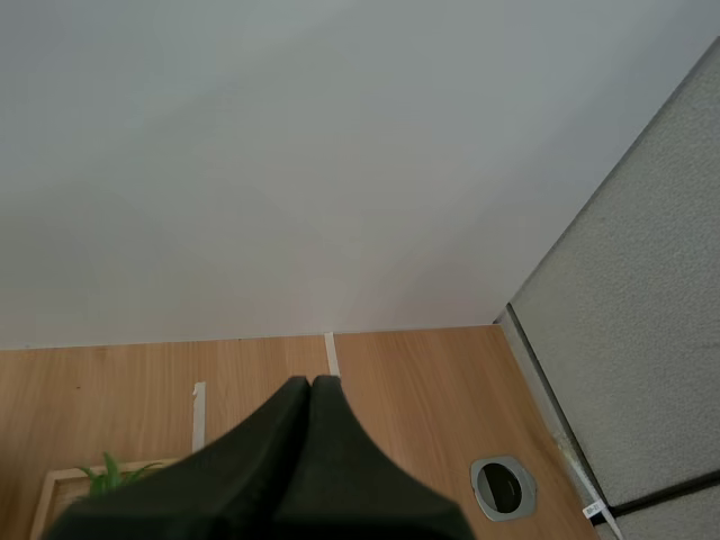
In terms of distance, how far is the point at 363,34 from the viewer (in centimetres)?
29.4

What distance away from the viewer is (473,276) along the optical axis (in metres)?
0.559

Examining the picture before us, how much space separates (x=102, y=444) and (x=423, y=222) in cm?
40.8

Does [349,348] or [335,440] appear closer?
[335,440]

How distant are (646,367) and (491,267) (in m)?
0.198

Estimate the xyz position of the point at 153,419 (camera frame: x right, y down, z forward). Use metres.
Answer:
(-0.230, 0.159, 0.477)

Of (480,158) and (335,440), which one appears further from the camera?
(480,158)

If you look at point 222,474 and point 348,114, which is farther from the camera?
point 348,114

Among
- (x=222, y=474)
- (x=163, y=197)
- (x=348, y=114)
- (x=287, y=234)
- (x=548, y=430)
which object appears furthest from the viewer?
(x=548, y=430)

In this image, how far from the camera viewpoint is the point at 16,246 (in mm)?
377

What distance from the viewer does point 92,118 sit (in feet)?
0.992

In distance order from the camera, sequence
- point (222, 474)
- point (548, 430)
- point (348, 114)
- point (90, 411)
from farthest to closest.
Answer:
1. point (548, 430)
2. point (90, 411)
3. point (348, 114)
4. point (222, 474)

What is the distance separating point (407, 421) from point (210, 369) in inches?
9.79

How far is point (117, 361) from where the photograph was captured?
509 mm

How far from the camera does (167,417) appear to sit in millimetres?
481

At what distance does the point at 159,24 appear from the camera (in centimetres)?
26.5

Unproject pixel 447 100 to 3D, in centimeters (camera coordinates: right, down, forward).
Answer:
(6.8, -13.9, 34.8)

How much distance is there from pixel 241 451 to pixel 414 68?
315 mm

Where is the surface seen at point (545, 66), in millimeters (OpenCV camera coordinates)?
(144, -164, 342)

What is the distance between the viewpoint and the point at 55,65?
27.2 centimetres

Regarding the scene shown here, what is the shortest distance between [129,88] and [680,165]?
0.458 metres

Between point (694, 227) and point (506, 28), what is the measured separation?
0.804 ft

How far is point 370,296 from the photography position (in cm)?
54.7
